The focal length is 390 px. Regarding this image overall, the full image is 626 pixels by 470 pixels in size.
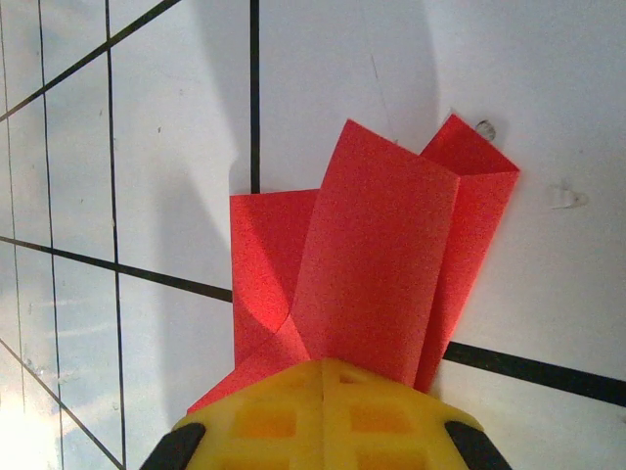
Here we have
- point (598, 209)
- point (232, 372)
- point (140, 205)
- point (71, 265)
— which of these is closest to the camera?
point (598, 209)

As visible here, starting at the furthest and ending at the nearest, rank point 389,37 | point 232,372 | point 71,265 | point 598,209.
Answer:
point 71,265, point 232,372, point 389,37, point 598,209

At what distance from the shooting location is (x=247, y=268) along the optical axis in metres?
0.109

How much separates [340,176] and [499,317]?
3.9 cm

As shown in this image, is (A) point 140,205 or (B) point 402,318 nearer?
(B) point 402,318

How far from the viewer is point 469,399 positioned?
2.87 inches

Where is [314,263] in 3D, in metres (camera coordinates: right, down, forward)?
(0.000, 0.005, 0.085)

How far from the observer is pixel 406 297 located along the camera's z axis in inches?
2.90

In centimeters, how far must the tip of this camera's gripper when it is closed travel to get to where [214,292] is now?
5.1

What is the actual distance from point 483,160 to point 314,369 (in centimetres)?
5.4

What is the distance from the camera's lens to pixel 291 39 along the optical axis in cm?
9.8

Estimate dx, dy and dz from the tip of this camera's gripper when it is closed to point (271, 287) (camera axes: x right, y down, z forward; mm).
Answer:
(-13, -22, 10)

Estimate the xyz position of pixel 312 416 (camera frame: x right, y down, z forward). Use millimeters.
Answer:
(0, 30, 65)

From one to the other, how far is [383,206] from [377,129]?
0.80 inches

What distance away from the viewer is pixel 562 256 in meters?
0.062

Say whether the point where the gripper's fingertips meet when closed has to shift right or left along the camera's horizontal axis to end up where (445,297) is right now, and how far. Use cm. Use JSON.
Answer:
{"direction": "right", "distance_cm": 2.3}

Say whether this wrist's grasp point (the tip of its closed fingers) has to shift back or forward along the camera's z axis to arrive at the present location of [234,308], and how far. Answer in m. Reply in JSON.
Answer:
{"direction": "forward", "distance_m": 0.022}

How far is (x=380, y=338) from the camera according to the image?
7.8 cm

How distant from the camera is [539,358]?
0.065 meters

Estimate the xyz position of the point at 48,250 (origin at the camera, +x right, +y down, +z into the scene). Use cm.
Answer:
(-17.2, 0.7, 24.9)

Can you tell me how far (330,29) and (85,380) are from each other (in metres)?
0.224

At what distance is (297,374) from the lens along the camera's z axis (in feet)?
0.269

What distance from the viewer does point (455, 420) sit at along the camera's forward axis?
0.206 ft

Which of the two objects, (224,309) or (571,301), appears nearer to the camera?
(571,301)

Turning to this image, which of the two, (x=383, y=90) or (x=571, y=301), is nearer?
(x=571, y=301)
